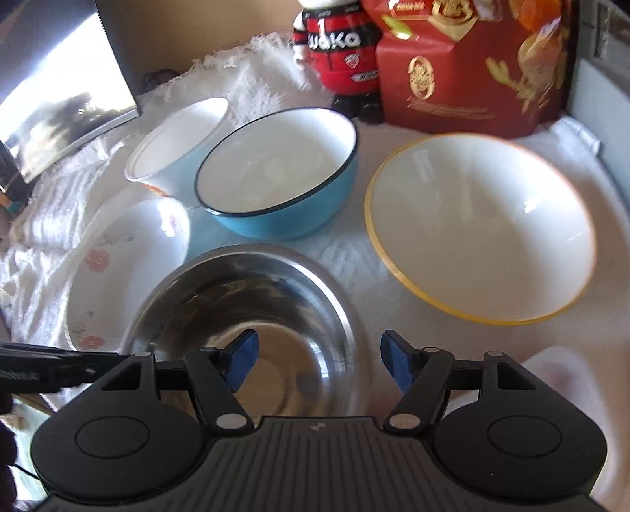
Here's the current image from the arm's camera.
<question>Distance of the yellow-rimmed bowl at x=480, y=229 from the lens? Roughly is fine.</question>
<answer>approx. 0.22 m</answer>
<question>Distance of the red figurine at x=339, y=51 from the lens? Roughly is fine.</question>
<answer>approx. 0.25 m</answer>
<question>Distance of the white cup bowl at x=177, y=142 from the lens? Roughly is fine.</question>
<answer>approx. 0.33 m</answer>
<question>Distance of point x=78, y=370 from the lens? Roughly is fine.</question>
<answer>approx. 0.14 m</answer>
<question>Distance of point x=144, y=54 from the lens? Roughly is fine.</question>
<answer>approx. 0.40 m</answer>
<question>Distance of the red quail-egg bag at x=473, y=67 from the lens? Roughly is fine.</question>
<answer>approx. 0.21 m</answer>
